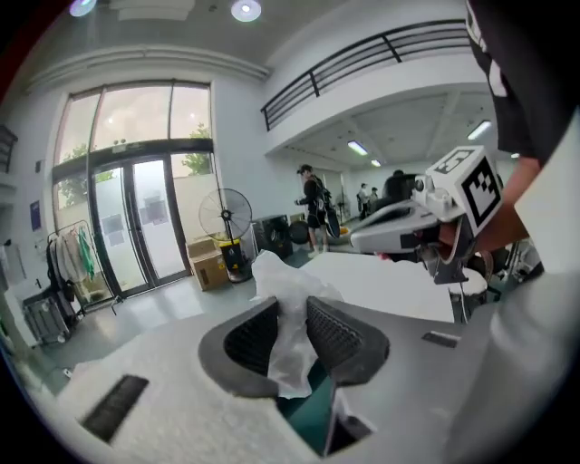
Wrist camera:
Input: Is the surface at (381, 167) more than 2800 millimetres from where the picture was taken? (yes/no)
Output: Yes.
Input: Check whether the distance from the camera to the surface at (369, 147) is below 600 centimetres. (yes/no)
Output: Yes.
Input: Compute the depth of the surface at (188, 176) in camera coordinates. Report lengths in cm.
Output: 230.0 centimetres.
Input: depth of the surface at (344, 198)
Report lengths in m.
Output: 6.216 metres.
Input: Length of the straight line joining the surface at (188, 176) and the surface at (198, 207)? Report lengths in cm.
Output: 70.1 centimetres.
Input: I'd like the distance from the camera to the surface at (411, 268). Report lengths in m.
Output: 0.442 metres.
